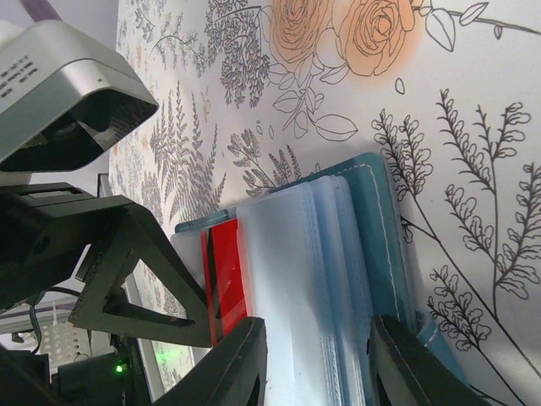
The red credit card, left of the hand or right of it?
Left.
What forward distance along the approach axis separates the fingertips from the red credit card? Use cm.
7.0 centimetres.
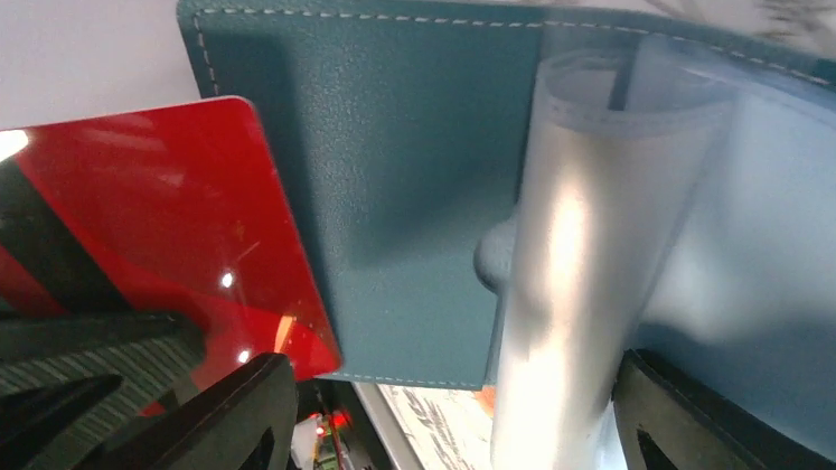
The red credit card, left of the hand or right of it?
Left.
